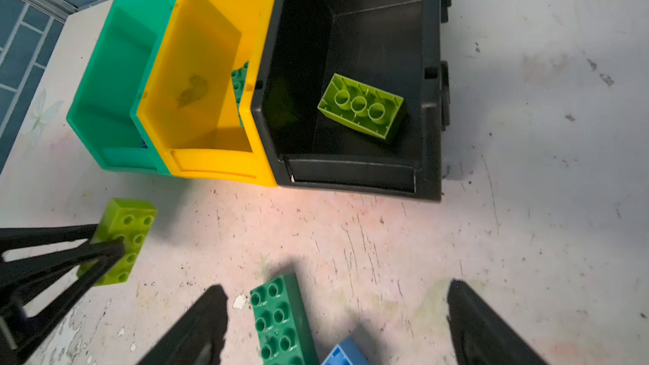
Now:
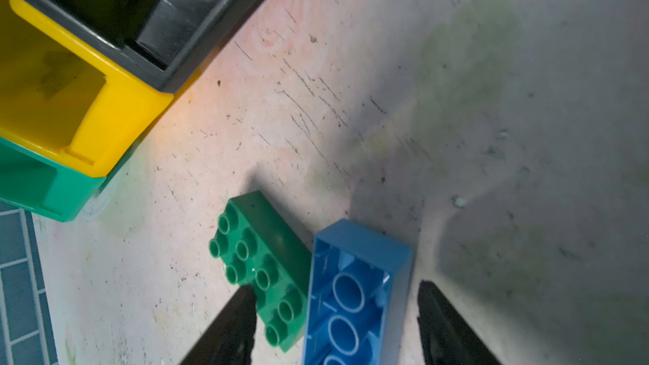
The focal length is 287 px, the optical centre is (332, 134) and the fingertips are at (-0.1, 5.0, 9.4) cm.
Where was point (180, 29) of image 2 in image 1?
[319, 177]
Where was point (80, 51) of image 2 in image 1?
[249, 130]
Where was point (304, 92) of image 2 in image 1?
[360, 243]
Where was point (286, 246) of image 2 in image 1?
[302, 327]
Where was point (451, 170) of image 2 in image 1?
[421, 352]
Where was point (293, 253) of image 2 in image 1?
[305, 335]
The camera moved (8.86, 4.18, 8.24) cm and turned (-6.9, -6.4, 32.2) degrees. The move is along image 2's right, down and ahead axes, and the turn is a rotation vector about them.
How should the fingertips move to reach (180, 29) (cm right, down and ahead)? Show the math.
Match in image 1: (319, 177)
Lens distortion: small
Corrected for the turn = (319, 177) rotated by (6.9, 6.4, -32.2) degrees = (365, 136)
Shift in x = 365 - 180 = 185 px
Pixels from centre = 365 - 332 = 33 px
Depth = (focal length * move right - pixels from centre * move ahead) / shift = (287 * 8.86 - 33 * 8.24) / 185 = (2542.82 - 271.92) / 185 = 2270.9 / 185 = 12.3 cm
Right of the camera ~ -6.6 cm
Down from the camera ~ -4.2 cm
Offset = (right, down, depth) - fingertips = (-6.6, -4.2, 12.3) - (-0.1, 5.0, 9.4) = (-6.5, -9.2, 2.9) cm
Between the fingers? no
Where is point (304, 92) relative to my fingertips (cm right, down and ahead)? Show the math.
Match in image 1: (360, 243)
Lens distortion: small
Corrected for the turn = (360, 243) rotated by (6.9, 6.4, -32.2) degrees = (434, 169)
Shift in x = 434 - 304 = 130 px
Pixels from centre = 434 - 332 = 102 px
Depth = (focal length * move right - pixels from centre * move ahead) / shift = (287 * 8.86 - 102 * 8.24) / 130 = (2542.82 - 840.48) / 130 = 1702.34 / 130 = 13.1 cm
Right of the camera = (x - centre x) * depth / focal length = (304 - 332) * 13.1 / 287 = -1.3 cm
Down from the camera = (y - centre y) * depth / focal length = (92 - 134) * 13.1 / 287 = -1.9 cm
Offset = (right, down, depth) - fingertips = (-1.3, -1.9, 13.1) - (-0.1, 5.0, 9.4) = (-1.2, -6.9, 3.7) cm
Between the fingers? no
